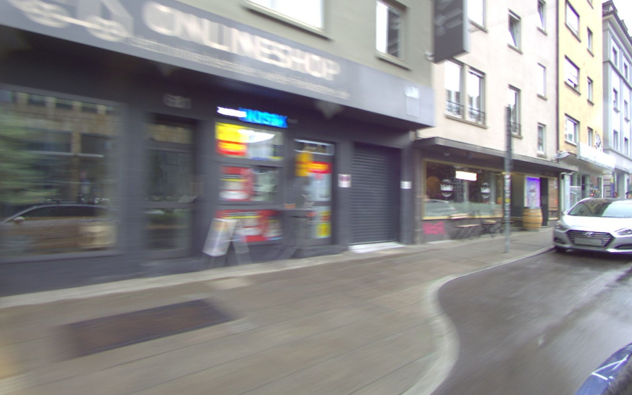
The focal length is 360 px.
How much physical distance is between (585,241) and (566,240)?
459mm

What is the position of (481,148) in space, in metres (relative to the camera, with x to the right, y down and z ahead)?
(5.15, -1.48, 11.03)

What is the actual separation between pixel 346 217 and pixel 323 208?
757 mm

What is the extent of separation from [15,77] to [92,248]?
2548 millimetres

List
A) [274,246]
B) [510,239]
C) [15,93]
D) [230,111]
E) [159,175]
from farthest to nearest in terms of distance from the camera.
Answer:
[510,239] > [159,175] > [274,246] > [230,111] > [15,93]

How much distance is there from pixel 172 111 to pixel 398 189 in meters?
6.34

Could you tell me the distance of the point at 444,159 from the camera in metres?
11.1

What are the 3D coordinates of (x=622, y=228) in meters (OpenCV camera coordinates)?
(7.33, 0.70, 8.48)

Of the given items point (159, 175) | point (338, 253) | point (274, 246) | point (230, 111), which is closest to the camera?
point (230, 111)

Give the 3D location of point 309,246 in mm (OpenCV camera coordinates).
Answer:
(-134, 1052, 7889)

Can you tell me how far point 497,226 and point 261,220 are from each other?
995 cm

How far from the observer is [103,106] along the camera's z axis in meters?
5.78

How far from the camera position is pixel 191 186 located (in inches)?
269

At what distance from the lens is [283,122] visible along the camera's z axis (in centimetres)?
766

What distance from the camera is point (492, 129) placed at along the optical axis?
43.5 ft

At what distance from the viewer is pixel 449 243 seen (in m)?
10.2

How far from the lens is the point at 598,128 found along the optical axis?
22.1 m

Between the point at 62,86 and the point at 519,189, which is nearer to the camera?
the point at 62,86

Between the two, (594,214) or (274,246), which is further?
(594,214)

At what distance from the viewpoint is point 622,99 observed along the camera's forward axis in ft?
89.0

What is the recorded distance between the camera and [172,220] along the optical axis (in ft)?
28.3

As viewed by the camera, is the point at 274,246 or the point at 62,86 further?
the point at 274,246

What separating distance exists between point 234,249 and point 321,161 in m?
3.01
